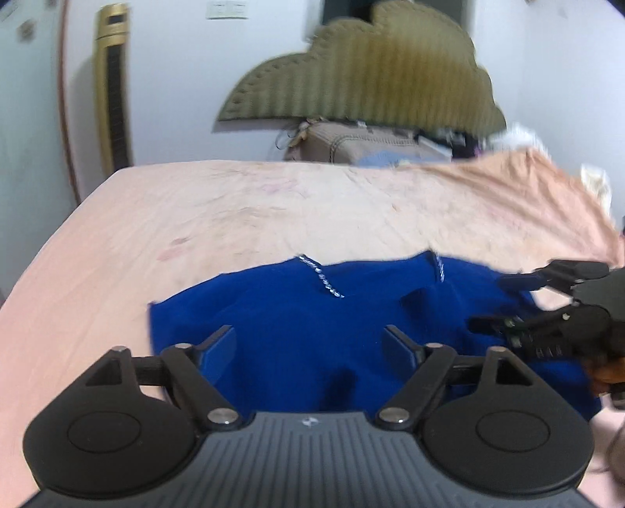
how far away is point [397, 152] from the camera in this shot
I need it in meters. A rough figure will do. 1.01 m.
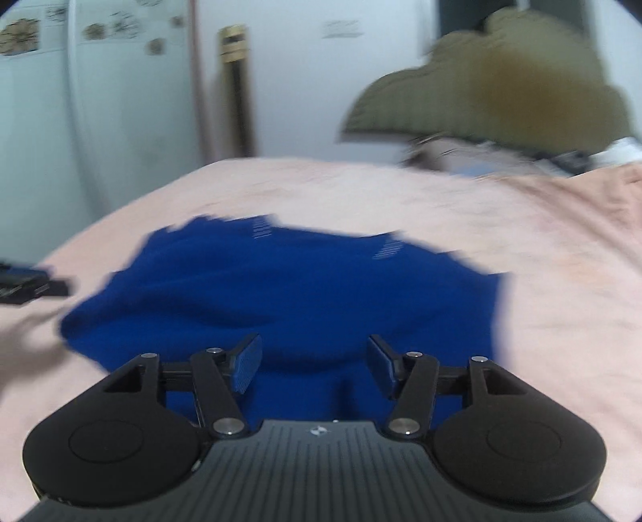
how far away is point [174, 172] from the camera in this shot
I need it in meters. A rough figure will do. 1.29 m.
